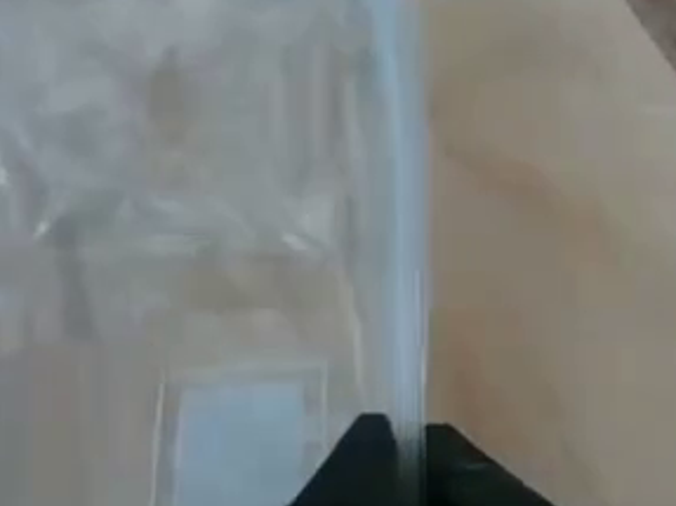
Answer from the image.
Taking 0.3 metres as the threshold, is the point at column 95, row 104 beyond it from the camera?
no
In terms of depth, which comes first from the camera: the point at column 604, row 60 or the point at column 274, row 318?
the point at column 274, row 318
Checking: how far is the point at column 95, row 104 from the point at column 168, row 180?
0.027 metres
